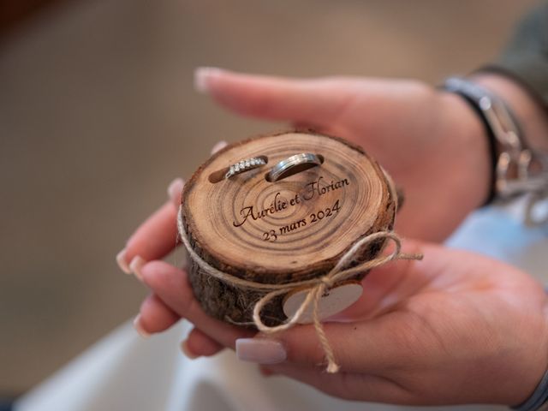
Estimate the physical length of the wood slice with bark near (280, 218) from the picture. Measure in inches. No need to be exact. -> 3 inches
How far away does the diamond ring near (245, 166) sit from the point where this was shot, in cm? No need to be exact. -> 33 centimetres
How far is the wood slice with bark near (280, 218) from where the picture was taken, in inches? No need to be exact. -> 13 inches
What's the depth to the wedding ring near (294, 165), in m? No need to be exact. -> 0.33 metres
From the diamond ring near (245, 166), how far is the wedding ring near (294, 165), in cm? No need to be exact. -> 2 centimetres
